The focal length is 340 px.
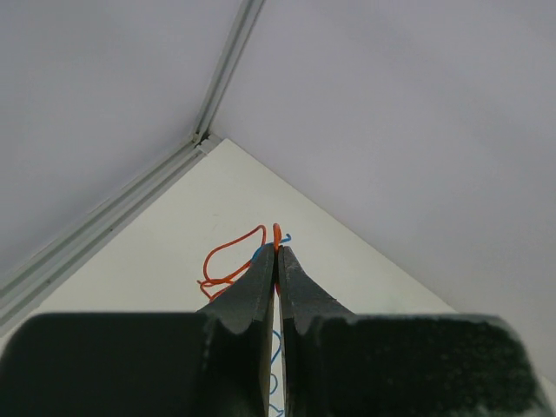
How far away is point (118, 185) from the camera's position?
25.00 inches

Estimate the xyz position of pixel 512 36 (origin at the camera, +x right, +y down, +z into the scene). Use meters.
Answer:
(0.338, -0.257, 0.490)

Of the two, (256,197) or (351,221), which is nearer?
(256,197)

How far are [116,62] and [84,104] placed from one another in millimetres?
62

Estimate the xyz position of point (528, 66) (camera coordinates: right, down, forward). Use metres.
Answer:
(0.370, -0.220, 0.503)

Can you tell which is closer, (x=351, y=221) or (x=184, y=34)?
(x=184, y=34)

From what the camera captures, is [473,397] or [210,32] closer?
[473,397]

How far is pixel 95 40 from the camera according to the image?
0.343 m

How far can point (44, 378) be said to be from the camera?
30mm

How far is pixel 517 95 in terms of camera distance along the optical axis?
53.0 cm

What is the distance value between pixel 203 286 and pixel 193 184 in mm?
218

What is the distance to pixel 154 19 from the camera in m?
0.404

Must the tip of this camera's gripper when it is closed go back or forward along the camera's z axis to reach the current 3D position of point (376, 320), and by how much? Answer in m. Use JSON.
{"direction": "back", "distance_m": 0.116}

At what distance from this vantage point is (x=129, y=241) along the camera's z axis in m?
0.568

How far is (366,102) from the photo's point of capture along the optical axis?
2.068 feet

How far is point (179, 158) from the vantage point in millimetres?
752

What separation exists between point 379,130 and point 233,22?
332 millimetres

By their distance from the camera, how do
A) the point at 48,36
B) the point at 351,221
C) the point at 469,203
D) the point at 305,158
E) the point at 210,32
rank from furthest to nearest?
1. the point at 351,221
2. the point at 305,158
3. the point at 469,203
4. the point at 210,32
5. the point at 48,36

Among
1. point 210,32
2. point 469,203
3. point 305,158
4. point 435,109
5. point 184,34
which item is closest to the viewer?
point 184,34

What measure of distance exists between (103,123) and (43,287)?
9.98 inches

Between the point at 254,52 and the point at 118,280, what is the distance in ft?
1.571

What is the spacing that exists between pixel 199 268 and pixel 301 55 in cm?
42.9

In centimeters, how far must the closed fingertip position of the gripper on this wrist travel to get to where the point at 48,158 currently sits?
38.3

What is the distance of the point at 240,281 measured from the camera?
0.330 ft

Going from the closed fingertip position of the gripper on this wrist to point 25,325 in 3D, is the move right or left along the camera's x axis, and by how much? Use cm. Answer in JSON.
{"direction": "left", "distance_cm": 2.4}

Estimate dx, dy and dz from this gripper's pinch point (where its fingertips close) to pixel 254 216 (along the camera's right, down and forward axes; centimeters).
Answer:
(-5.3, -1.1, 57.0)

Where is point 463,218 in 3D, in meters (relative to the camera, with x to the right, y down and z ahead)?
(0.377, 0.009, 0.696)
